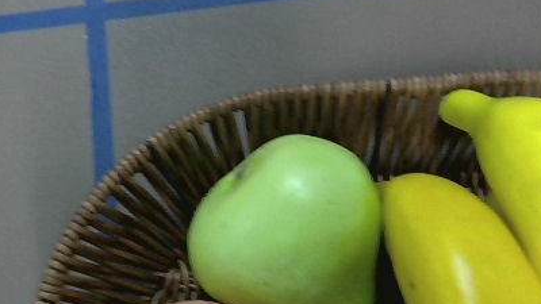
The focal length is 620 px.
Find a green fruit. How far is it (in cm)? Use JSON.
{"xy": [284, 238], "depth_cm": 21.6}
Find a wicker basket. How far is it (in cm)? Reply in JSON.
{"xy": [118, 260], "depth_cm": 26.7}
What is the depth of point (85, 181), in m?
0.300
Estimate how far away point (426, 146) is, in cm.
27.5
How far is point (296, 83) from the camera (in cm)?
30.9
